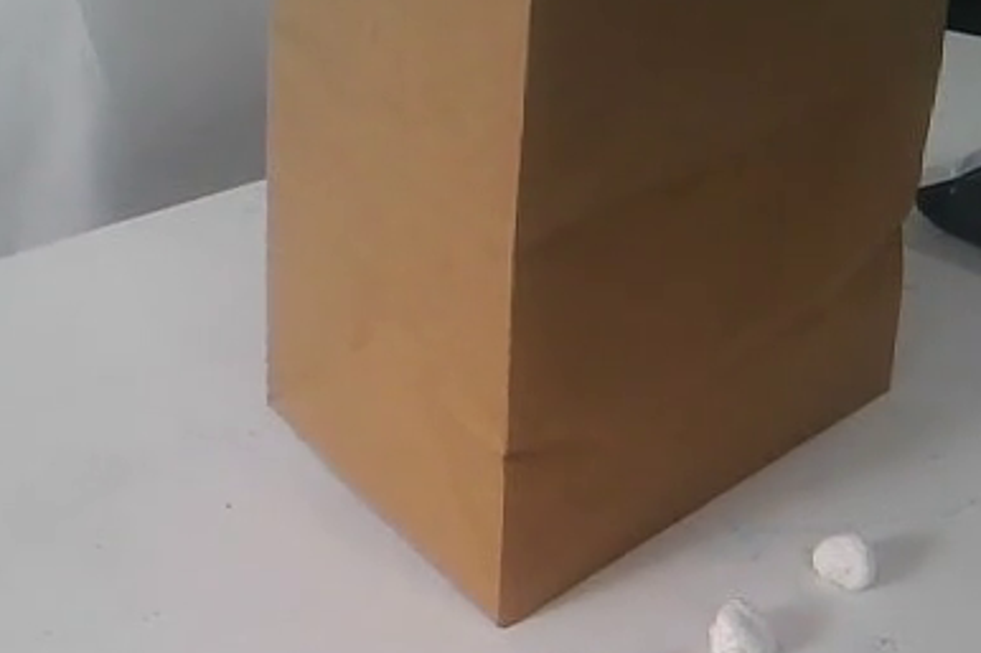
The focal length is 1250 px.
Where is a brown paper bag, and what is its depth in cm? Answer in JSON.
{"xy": [590, 199], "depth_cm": 31.9}
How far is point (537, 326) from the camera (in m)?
0.331
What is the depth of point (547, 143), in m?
0.295
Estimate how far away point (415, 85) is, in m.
0.323
